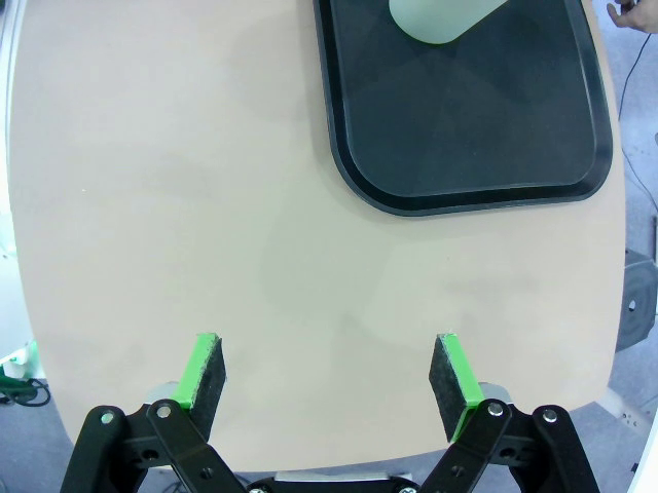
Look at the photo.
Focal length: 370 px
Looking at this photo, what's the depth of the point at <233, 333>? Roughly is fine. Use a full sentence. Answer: The camera's distance to the point at <233, 333> comes out to 29 cm.
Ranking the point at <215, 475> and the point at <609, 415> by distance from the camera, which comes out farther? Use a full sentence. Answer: From the camera's viewpoint, the farther of the point at <215, 475> and the point at <609, 415> is the point at <609, 415>.
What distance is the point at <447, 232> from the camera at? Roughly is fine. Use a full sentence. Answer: The point at <447, 232> lies at roughly 29 cm from the camera.
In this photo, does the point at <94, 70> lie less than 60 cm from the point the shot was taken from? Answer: yes
